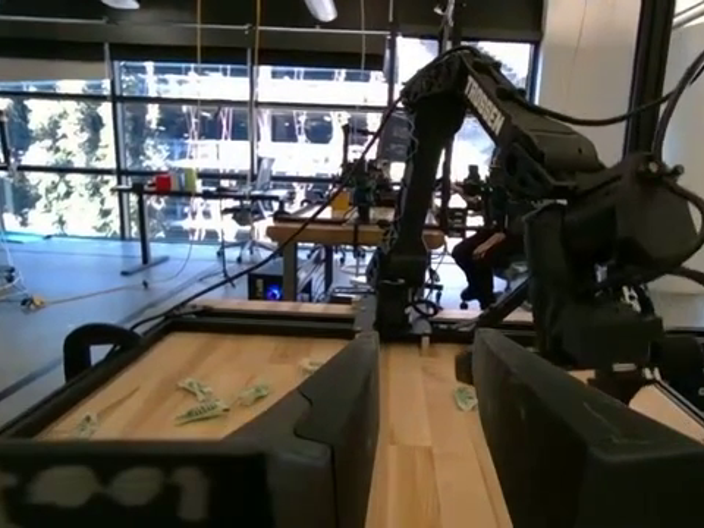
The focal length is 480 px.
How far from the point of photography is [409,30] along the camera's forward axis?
4473mm

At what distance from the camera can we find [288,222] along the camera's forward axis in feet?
7.150

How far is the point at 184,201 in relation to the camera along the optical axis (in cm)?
465.5

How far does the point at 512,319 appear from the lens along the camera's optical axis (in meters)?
0.848

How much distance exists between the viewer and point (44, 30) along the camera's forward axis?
454.7 centimetres

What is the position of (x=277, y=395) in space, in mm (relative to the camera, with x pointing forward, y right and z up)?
(586, -89, -160)

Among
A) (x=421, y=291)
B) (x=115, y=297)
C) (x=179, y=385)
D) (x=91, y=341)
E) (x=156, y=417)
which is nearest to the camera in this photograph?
(x=156, y=417)

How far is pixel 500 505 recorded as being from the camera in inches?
15.64

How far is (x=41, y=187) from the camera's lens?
4.782 m

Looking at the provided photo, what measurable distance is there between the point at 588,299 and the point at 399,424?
26.8 cm

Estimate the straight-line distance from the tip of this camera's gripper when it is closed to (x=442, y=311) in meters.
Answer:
0.787

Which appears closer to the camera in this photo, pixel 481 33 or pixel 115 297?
pixel 115 297

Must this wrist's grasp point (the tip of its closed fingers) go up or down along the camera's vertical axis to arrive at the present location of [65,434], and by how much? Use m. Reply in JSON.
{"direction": "down", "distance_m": 0.152}

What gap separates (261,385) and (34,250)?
17.380 feet

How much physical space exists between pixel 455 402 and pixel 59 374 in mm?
2639

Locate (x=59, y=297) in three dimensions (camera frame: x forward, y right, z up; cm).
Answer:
(370.7, -218.6, -24.9)

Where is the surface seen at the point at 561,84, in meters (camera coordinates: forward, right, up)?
(4.010, 1.825, 1.567)

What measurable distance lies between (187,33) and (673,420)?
4.973 metres

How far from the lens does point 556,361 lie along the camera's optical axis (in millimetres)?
356

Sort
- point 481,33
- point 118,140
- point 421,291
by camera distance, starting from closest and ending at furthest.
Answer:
point 421,291 < point 481,33 < point 118,140

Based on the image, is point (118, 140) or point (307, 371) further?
point (118, 140)

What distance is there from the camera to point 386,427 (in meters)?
0.517

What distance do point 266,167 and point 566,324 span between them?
4.360 metres

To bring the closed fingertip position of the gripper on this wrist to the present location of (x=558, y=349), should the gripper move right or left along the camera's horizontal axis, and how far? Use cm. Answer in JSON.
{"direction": "right", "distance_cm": 14.0}

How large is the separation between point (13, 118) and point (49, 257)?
1347mm

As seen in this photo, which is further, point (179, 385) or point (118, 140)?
point (118, 140)

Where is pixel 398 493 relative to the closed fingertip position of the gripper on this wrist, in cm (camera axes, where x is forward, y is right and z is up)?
(30.4, 2.3, -18.2)
